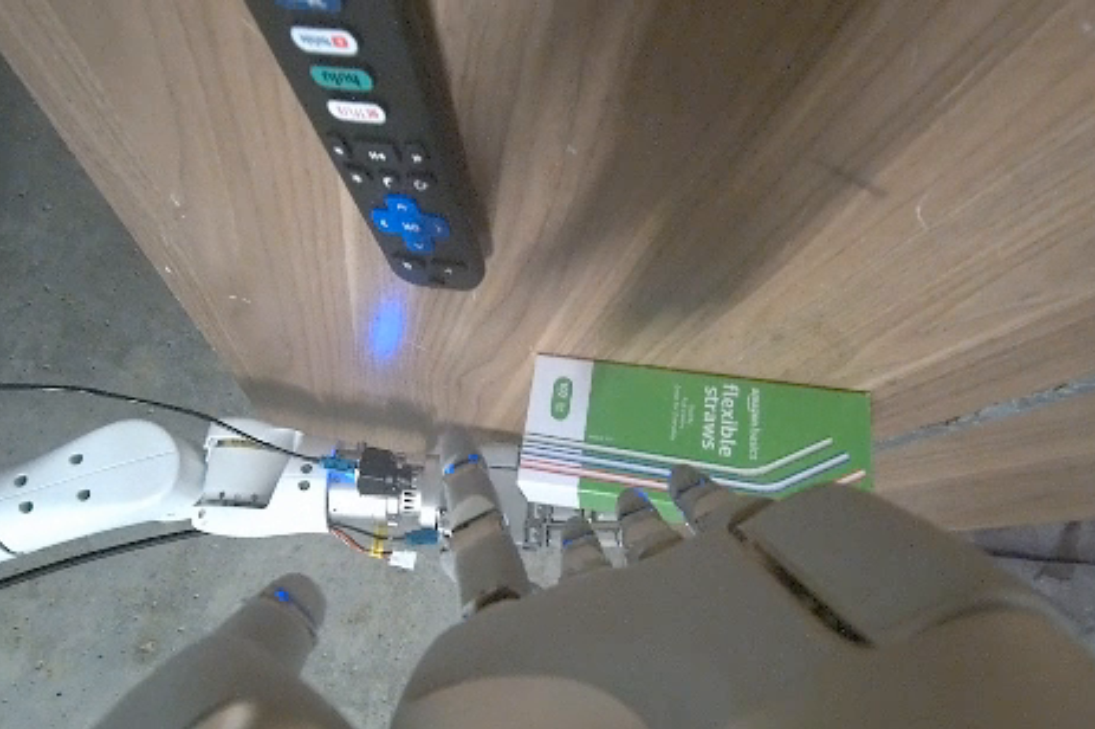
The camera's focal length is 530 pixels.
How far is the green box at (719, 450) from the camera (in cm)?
29.3
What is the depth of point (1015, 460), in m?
0.36
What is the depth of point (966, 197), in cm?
17.0
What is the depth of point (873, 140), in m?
0.16
